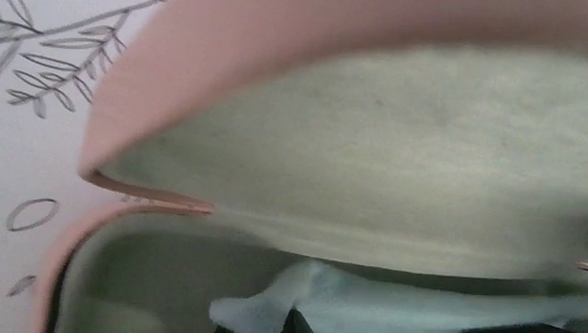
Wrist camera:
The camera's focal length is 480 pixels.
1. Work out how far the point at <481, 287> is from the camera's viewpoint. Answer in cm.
about 14.0 cm
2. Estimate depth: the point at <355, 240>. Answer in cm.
about 10.3 cm
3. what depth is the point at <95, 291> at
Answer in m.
about 0.081 m
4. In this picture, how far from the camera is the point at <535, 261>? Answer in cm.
about 13.5 cm
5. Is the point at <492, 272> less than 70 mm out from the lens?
no
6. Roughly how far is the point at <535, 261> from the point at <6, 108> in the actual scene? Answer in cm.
about 13.2 cm
